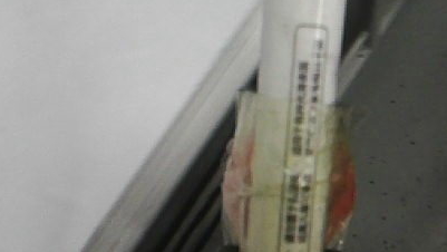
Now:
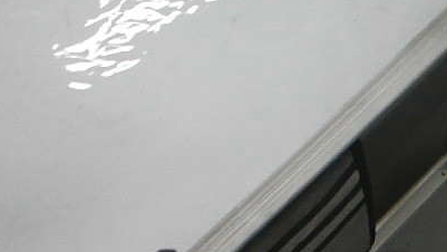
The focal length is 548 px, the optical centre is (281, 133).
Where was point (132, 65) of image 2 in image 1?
out of view
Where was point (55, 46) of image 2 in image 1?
out of view
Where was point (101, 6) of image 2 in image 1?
out of view
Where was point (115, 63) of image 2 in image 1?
out of view
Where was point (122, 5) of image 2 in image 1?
out of view
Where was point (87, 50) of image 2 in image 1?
out of view
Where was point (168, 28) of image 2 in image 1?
out of view
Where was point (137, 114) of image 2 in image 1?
out of view
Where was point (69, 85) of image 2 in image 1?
out of view
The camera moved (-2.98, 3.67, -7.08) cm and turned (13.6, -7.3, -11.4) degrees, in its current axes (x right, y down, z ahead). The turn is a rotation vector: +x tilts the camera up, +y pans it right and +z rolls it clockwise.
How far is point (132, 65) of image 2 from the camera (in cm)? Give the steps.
Same point in image 1: out of view, so can't triangulate
Depth by eye ≈ 26.2 cm
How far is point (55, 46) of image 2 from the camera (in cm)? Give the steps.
Same point in image 1: out of view, so can't triangulate
Depth by eye ≈ 24.5 cm
